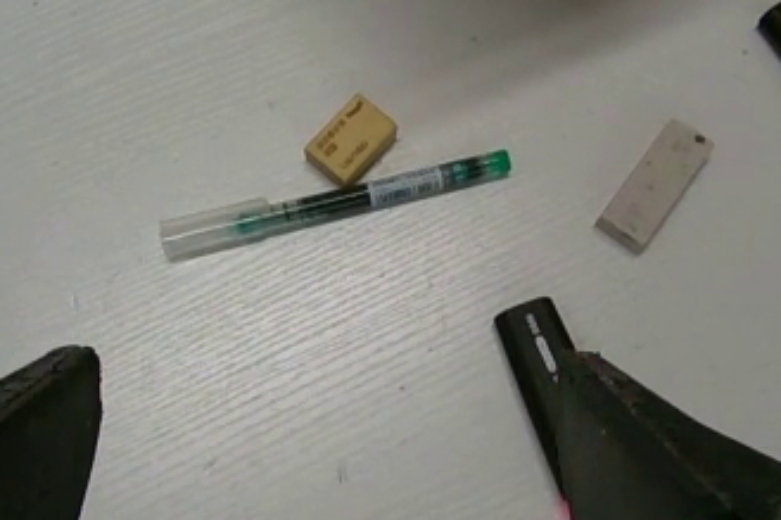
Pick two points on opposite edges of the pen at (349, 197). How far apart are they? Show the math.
Real span: about 14.2 cm
Endpoints: (162, 244), (509, 157)
Span in pixels = sqrt((509 - 162)^2 + (244 - 157)^2) = 358 px
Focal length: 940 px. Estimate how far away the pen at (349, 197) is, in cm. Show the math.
Depth = focal length * real span / span in pixels = 940 * 14.2 / 358 = 37.3 cm
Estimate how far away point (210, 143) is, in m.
0.382
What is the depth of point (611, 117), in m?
0.388
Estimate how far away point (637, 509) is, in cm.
10.5
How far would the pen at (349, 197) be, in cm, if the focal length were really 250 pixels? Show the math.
Depth = focal length * real span / span in pixels = 250 * 14.2 / 358 = 9.9 cm
